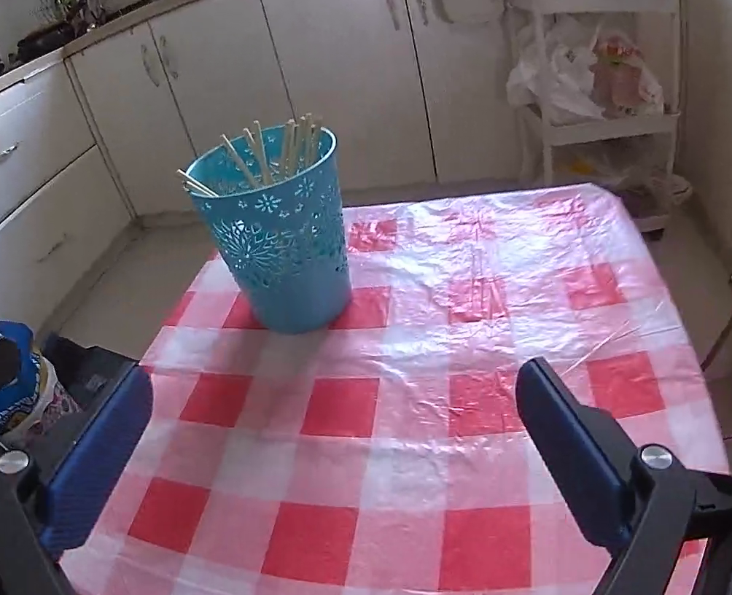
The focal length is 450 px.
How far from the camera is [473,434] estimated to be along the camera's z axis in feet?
0.99

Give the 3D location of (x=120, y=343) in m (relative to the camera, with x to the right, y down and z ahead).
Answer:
(-0.674, 0.146, 1.111)

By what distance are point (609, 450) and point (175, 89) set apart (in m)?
1.41

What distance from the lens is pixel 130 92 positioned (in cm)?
117.6

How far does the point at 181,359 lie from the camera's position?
408 millimetres

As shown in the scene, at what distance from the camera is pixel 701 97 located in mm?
798

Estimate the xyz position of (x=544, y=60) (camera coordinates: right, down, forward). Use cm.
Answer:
(36.8, -45.7, 75.4)

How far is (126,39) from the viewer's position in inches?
41.28

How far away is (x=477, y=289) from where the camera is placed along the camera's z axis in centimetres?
41.0

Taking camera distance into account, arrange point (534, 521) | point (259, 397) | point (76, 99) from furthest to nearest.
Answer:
point (76, 99) > point (259, 397) > point (534, 521)

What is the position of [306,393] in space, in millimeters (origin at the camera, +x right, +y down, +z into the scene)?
(-47, 79, 360)

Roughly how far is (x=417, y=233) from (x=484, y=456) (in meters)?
0.28

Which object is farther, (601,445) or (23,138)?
(23,138)

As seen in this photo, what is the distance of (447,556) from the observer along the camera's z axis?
238mm

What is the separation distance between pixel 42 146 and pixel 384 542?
1436mm

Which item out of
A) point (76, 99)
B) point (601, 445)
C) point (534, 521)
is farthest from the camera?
point (76, 99)

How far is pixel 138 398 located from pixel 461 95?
114.3 cm

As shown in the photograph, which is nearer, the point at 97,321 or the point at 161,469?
the point at 161,469

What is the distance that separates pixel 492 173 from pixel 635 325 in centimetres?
96.2

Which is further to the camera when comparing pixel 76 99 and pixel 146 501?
pixel 76 99

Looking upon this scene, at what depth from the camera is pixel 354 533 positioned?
26.1 cm

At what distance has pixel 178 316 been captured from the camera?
457mm

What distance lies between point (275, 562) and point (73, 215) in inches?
54.76
